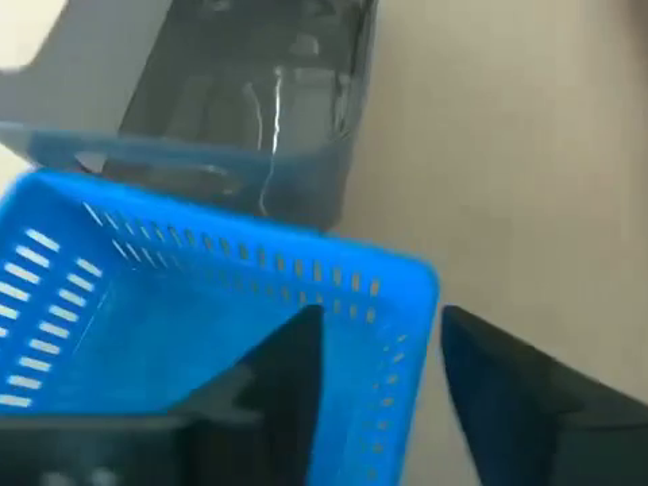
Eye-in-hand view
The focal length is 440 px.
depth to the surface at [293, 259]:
14.5 centimetres
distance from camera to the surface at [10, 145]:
15.2 centimetres
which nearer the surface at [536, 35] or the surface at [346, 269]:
the surface at [346, 269]
